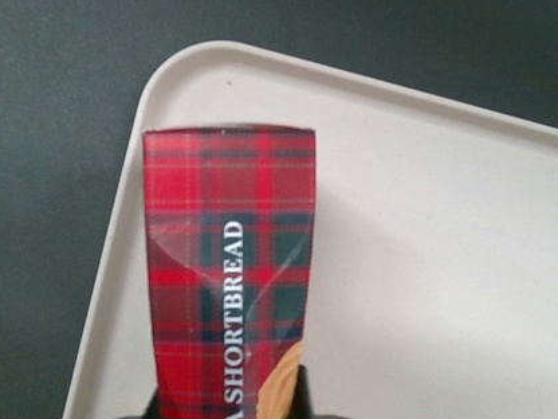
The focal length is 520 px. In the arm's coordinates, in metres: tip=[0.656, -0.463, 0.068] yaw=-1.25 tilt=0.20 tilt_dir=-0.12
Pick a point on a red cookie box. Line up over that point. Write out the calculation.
Red cookie box: at (228, 293)
Where the gripper would land: (230, 385)
Offset right in the image: about -0.002 m
Offset up in the image: about 0.036 m
Image right, in the arm's axes = (cos(yaw), sin(yaw)) = (cos(-1.25), sin(-1.25)) = (0.315, -0.949)
Image up, in the arm's axes = (-sin(yaw), cos(yaw)) = (0.949, 0.315)
Move = offset right * image right + offset up * image up = -0.002 * (0.315, -0.949) + 0.036 * (0.949, 0.315) = (0.034, 0.013) m
Goal = tip + move = (0.656, -0.463) + (0.034, 0.013) = (0.690, -0.450) m
Distance to move = sqrt(0.034^2 + 0.013^2) = 0.036 m
Lined up before moving (within 0.02 m)? 0.036 >= 0.02, so no
